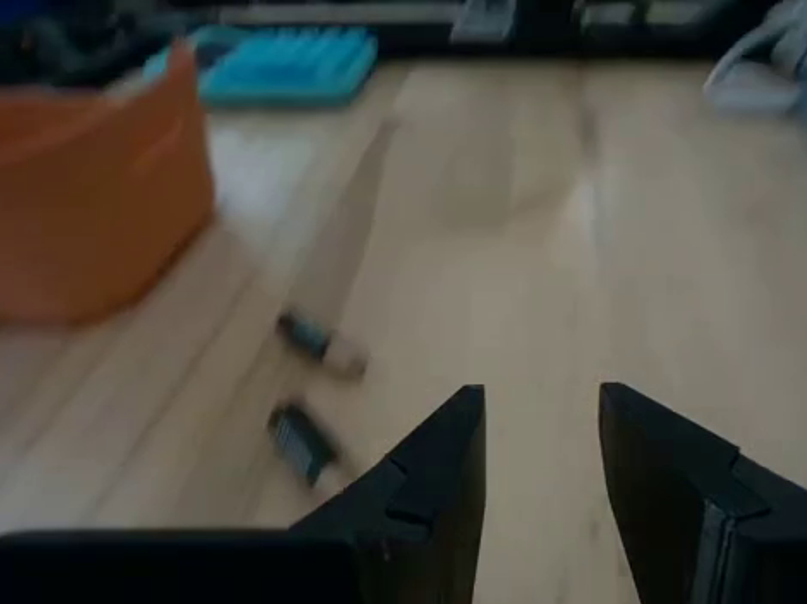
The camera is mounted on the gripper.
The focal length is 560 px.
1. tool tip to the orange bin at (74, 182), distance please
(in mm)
191 mm
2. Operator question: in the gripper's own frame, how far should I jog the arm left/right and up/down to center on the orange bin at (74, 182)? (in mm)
157 mm to the left / 32 mm up
